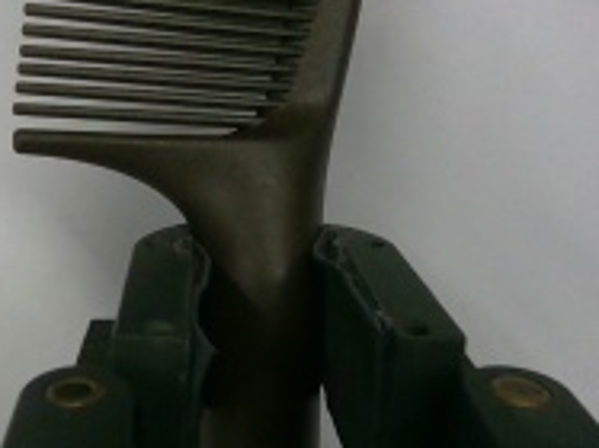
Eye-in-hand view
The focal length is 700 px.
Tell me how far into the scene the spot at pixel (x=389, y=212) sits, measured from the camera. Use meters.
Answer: Somewhere near 0.140 meters.
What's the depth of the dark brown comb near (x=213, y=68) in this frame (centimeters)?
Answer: Maybe 9.6 centimeters.
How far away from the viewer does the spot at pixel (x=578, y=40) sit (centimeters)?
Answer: Depth: 15.0 centimeters.
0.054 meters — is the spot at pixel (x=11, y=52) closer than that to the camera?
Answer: no
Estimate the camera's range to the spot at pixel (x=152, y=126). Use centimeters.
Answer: 9.5 centimeters.
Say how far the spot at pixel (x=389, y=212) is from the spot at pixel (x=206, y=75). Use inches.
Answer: Approximately 2.2 inches.
